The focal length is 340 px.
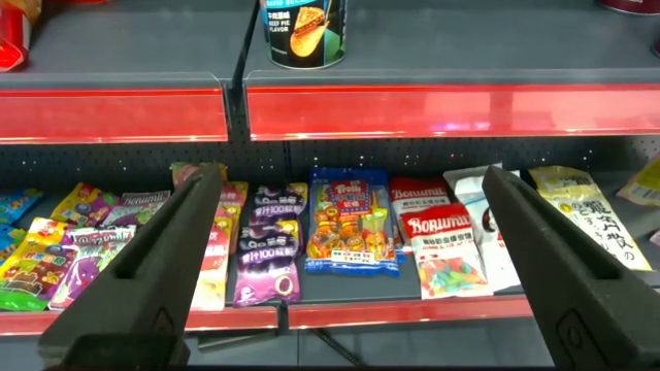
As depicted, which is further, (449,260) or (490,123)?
(449,260)

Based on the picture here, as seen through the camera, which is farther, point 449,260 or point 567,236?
point 449,260

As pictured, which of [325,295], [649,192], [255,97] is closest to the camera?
[255,97]

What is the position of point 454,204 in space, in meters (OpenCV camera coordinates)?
(0.248, 0.027, 0.659)

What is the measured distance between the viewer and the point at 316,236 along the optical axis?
610 millimetres

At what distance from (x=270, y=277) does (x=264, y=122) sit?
352 millimetres

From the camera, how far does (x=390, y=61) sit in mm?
294

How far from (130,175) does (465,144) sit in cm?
74.3

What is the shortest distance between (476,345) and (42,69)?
0.871m

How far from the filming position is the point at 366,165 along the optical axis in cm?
73.8

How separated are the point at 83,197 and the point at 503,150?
35.88 inches

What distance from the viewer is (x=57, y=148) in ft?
2.280

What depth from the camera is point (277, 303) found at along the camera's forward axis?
54.3cm

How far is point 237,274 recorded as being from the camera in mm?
572

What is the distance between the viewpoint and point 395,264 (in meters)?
0.587

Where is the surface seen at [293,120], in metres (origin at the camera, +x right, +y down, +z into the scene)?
(-0.030, -0.060, 0.286)

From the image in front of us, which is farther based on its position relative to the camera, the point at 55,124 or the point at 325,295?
the point at 325,295

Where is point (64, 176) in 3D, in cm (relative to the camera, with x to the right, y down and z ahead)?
(-58.5, -3.1, 73.2)

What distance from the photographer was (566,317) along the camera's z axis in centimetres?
8.3

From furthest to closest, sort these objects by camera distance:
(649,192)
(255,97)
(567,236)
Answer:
1. (649,192)
2. (255,97)
3. (567,236)

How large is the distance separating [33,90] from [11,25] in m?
0.090

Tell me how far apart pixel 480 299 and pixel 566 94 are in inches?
15.78

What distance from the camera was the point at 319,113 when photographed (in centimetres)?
28.4
